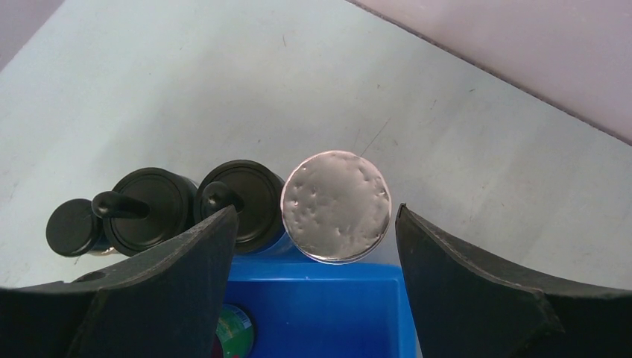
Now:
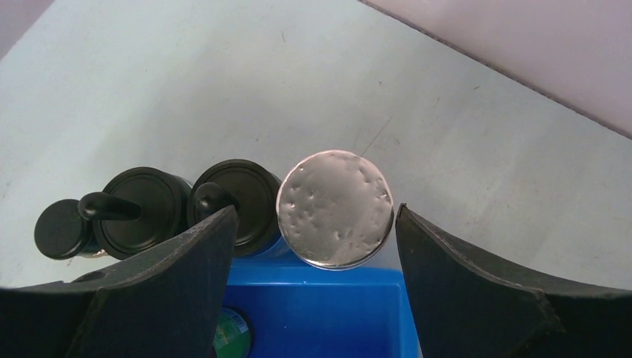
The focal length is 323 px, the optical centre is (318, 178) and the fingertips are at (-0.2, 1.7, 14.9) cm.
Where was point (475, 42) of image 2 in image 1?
[470, 46]
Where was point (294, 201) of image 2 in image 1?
[297, 199]
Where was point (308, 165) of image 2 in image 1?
[311, 165]
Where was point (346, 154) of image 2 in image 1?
[346, 154]
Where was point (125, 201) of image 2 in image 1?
[135, 199]
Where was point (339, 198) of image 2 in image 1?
[340, 196]
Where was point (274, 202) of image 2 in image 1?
[278, 200]
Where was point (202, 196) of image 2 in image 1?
[210, 194]
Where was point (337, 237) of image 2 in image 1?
[338, 233]
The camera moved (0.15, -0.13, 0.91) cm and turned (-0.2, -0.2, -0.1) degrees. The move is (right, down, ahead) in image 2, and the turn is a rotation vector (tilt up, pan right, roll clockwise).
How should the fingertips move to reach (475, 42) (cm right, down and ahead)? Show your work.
Same point in image 1: (470, 46)
Lens distortion: small
With the camera's turn undone = (470, 46) rotated by (0.2, 0.2, 0.1) degrees = (472, 45)
Shift in x = 472 - 475 = -3 px, too small to triangulate
Estimated depth: about 30.9 cm
Right of the camera: about 15.2 cm
Down from the camera: about -13.3 cm
Offset = (right, down, depth) - fingertips = (15.2, -13.3, 30.9) - (-0.2, 1.7, 14.9) = (15.4, -15.0, 16.0) cm
Between the fingers? no
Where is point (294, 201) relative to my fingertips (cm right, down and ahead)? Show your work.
Same point in image 1: (297, 199)
Lens distortion: small
With the camera's turn undone = (297, 199) rotated by (0.2, 0.2, 0.1) degrees = (298, 198)
Shift in x = 298 - 294 = 4 px, too small to triangulate
Estimated depth: about 15.6 cm
Right of the camera = (x - centre x) * depth / focal length = (294 - 318) * 15.6 / 323 = -1.2 cm
Down from the camera = (y - centre y) * depth / focal length = (201 - 178) * 15.6 / 323 = 1.1 cm
Offset = (right, down, depth) - fingertips = (-1.2, 1.1, 15.6) - (-0.2, 1.7, 14.9) = (-1.0, -0.6, 0.7) cm
Between the fingers? maybe
